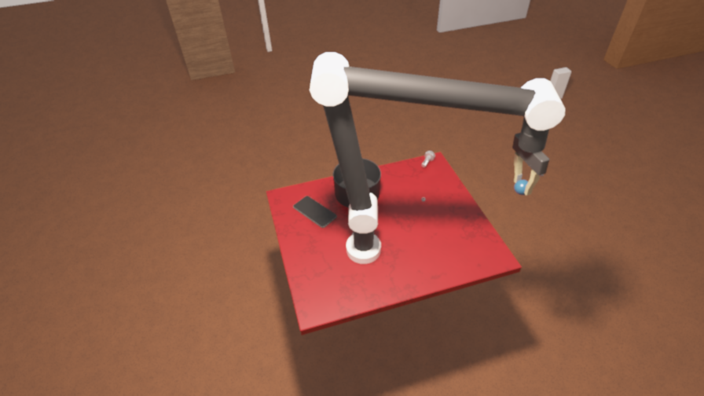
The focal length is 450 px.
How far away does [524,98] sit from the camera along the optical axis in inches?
40.47

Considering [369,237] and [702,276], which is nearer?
[369,237]

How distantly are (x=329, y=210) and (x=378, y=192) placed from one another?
18.5cm

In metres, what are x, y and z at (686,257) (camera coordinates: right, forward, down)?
(1.662, 2.241, 0.295)

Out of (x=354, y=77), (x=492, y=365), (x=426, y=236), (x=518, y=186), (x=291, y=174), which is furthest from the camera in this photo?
(x=291, y=174)

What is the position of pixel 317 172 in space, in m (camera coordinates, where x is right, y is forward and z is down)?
(-0.214, 2.754, -0.156)

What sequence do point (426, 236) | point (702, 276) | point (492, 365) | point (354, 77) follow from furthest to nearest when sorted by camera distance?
point (702, 276) → point (492, 365) → point (426, 236) → point (354, 77)

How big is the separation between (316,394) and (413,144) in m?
1.677

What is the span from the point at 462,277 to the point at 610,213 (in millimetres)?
1527

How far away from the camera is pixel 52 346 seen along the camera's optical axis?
1992 mm

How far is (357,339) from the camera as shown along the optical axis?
1981 mm

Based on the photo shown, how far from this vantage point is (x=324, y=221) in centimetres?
154.5

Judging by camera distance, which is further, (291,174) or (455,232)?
(291,174)

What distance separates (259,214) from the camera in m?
2.522

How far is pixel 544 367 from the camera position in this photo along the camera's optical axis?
1871 millimetres

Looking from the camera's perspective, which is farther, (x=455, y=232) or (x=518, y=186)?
(x=455, y=232)

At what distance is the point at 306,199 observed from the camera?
5.320 feet

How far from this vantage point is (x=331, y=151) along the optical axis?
2894 mm

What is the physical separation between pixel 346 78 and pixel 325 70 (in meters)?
0.049

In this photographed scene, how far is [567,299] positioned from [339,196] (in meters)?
1.254

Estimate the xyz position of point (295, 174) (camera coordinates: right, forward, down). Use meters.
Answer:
(-0.347, 2.749, -0.146)

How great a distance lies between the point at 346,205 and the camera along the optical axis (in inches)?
62.74

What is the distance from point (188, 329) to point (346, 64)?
1.533 meters
